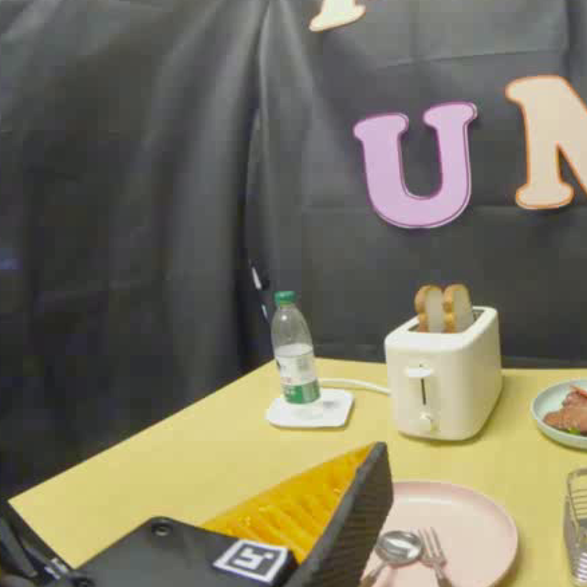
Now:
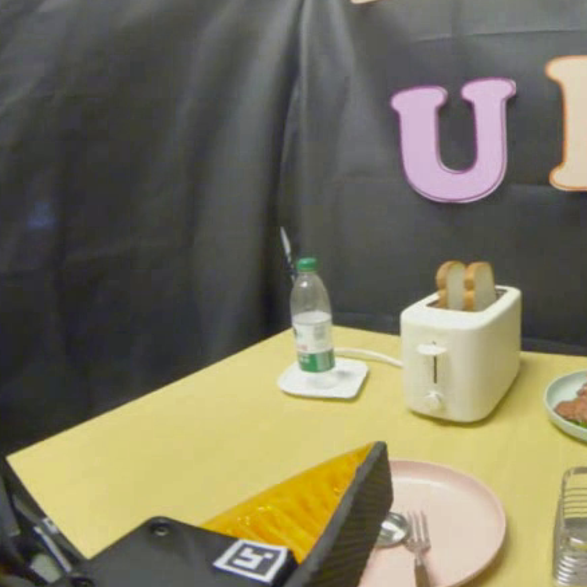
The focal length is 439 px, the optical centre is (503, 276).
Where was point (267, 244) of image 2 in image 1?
[237, 281]
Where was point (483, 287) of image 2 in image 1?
[461, 308]
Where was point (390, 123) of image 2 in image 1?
[354, 152]
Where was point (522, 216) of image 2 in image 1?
[489, 237]
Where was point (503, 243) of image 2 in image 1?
[472, 265]
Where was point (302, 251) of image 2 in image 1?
[273, 286]
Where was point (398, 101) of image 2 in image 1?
[360, 129]
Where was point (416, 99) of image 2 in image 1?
[378, 127]
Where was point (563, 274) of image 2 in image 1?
[534, 291]
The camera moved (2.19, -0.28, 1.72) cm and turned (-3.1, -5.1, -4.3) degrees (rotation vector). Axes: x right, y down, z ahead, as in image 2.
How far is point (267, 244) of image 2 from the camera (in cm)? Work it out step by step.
In image 1: (237, 281)
Lens distortion: too large to triangulate
Estimated depth: about 100.3 cm
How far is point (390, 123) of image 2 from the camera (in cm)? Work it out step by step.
In image 1: (354, 152)
Lens distortion: too large to triangulate
Estimated depth: about 92.8 cm
